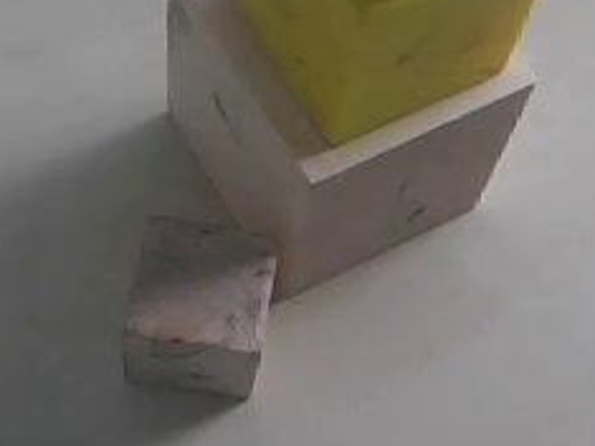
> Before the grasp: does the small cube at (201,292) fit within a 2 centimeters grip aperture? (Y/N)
N
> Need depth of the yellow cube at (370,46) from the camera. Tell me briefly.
30.6 centimeters, roughly.
